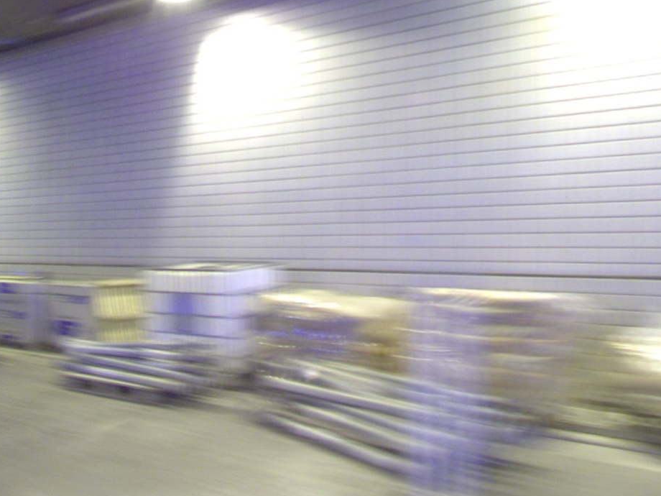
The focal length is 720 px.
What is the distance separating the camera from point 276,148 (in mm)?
8096

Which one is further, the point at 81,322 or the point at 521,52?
the point at 81,322

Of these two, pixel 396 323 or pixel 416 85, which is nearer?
pixel 396 323

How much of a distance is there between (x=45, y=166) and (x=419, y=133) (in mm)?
5924

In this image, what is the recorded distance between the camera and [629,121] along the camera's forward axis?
20.6 feet

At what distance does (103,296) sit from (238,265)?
67.0 inches

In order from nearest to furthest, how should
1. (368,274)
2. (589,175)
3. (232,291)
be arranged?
(589,175)
(232,291)
(368,274)

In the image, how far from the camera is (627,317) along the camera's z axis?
6234 millimetres

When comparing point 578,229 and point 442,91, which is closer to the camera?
point 578,229

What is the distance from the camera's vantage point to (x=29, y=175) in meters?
10.4

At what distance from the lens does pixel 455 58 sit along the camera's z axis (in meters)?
7.02

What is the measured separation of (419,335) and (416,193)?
176 centimetres

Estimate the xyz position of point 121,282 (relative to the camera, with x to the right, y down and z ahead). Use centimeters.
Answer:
(-258, 42, 859)

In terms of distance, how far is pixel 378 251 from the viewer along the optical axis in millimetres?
7436

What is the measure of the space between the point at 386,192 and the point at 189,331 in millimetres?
2417

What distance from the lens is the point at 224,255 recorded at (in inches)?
333

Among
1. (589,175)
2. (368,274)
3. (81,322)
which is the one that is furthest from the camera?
(81,322)

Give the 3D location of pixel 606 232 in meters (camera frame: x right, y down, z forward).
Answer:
(2.27, -0.13, 6.38)

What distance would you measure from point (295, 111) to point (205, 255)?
205 cm

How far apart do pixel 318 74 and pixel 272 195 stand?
1397mm

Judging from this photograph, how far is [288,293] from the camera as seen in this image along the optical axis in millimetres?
7055

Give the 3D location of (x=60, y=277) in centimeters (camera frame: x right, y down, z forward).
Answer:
(-388, 42, 991)

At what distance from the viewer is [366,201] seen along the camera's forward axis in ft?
24.7
